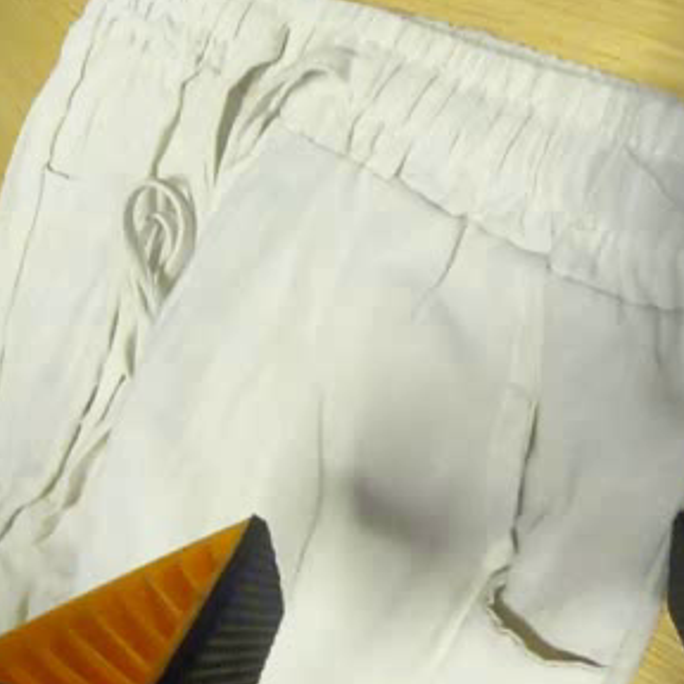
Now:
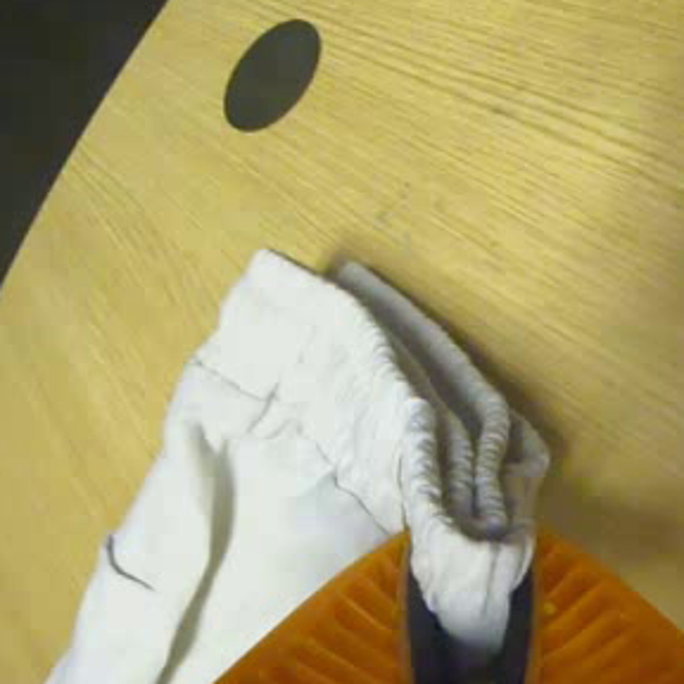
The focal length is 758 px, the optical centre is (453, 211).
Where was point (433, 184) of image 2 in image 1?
out of view
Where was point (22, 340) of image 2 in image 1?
out of view
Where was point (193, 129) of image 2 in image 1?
out of view
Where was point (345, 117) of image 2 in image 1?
out of view
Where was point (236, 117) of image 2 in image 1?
out of view
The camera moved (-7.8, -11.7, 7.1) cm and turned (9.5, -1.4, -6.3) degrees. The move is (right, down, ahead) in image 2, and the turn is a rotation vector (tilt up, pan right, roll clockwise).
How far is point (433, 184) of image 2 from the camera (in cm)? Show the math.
Same point in image 1: out of view, so can't triangulate
Depth ≈ 25.8 cm
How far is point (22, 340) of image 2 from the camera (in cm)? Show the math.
Same point in image 1: out of view, so can't triangulate
Depth ≈ 38.7 cm
